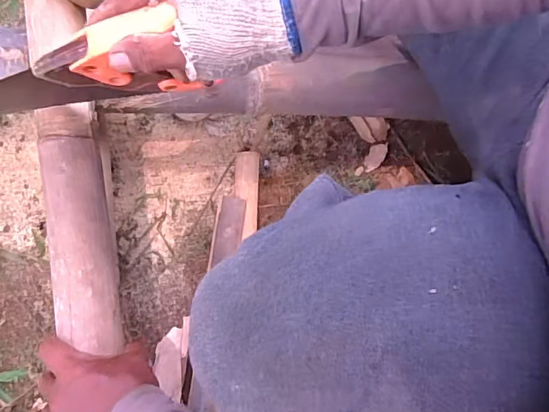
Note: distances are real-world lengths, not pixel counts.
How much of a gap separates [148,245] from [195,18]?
0.369 meters

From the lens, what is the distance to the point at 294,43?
0.327m

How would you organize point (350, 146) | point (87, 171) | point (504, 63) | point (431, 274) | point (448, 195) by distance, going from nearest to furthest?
point (431, 274) < point (448, 195) < point (504, 63) < point (87, 171) < point (350, 146)

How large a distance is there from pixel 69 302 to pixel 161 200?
208mm

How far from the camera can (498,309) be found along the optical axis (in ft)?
0.779

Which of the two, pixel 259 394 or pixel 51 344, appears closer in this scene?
pixel 259 394

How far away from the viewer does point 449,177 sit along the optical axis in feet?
2.094

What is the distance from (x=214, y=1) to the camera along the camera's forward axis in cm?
30.9

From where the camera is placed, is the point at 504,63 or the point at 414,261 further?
the point at 504,63

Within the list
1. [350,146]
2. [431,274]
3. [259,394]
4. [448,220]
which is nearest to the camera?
[259,394]

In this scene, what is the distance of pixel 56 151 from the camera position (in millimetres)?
458

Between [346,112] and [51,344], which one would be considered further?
[346,112]

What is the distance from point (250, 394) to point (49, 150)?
0.365m

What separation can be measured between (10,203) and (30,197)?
28mm

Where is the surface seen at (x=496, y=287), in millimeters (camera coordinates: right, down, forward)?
(113, 41, 246)

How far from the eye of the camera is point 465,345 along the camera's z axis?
216 mm

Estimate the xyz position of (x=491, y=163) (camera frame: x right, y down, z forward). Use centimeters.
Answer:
(19.7, -3.9, 43.7)

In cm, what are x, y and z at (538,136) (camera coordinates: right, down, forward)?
(17.9, -4.7, 32.8)

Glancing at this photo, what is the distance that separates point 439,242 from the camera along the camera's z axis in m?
0.251

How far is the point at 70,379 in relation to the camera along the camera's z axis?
0.415m

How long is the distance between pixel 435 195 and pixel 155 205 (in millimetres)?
408

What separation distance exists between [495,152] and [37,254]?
55.7 centimetres

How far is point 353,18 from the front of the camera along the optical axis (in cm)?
31.6
